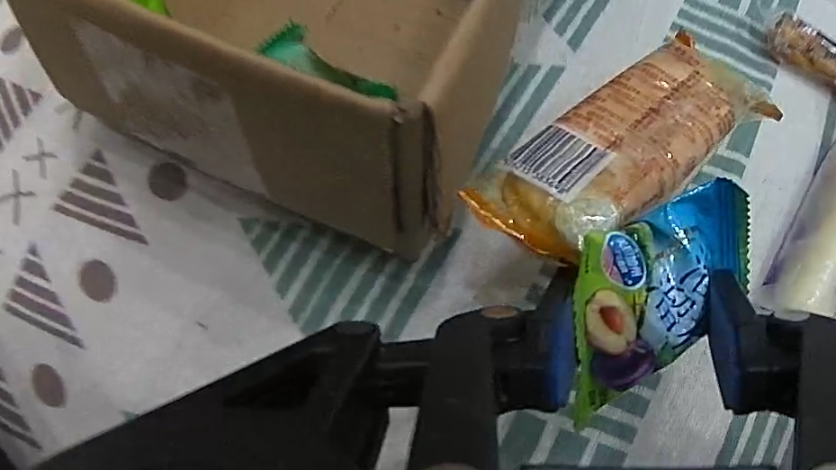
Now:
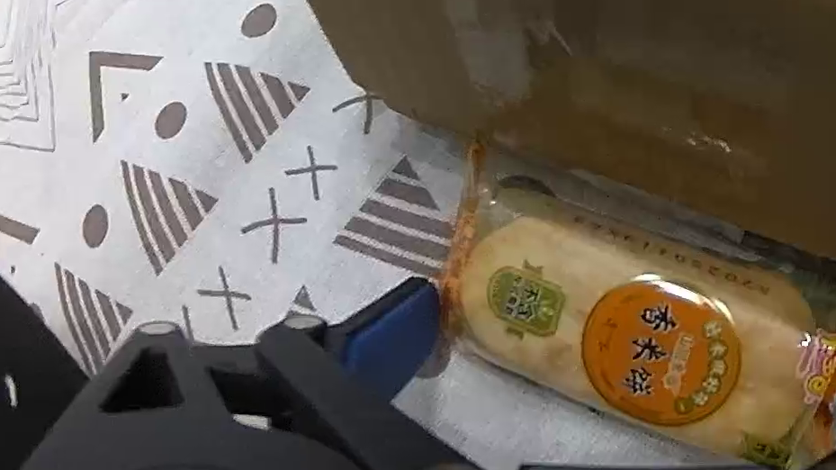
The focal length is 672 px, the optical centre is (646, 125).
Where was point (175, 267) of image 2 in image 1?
out of view
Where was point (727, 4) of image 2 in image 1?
[199, 69]
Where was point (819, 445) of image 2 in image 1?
hidden
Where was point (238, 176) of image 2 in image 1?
out of view
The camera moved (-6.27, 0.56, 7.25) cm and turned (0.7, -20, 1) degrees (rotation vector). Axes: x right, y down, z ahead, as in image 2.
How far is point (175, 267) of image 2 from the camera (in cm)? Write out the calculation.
In image 1: out of view, so can't triangulate
Depth ≈ 15.6 cm
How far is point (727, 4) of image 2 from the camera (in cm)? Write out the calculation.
In image 1: (199, 69)
Lens distortion: too large to triangulate
Depth ≈ 8.3 cm
